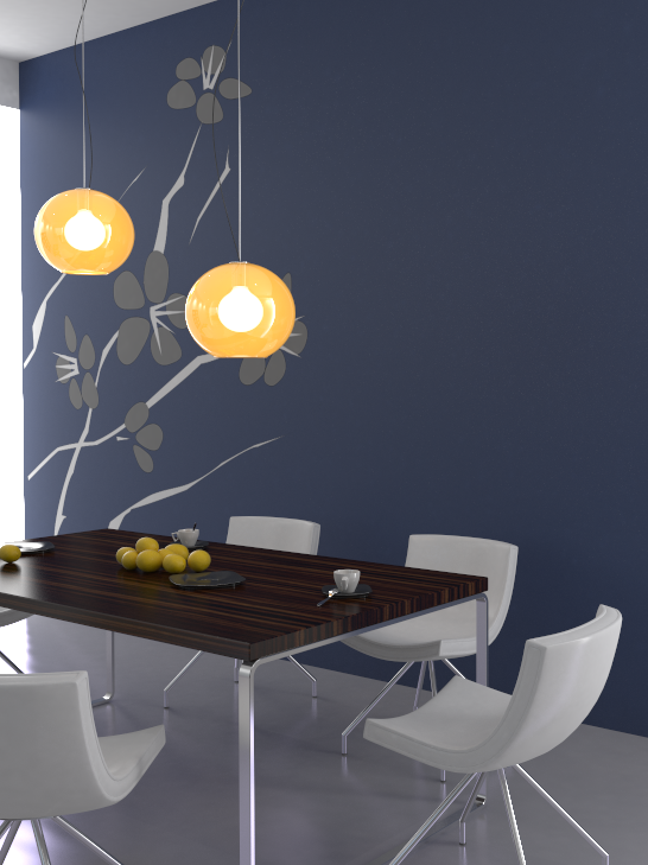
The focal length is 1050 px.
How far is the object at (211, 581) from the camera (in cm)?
347.1
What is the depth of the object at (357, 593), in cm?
327.9
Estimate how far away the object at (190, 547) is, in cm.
420.7
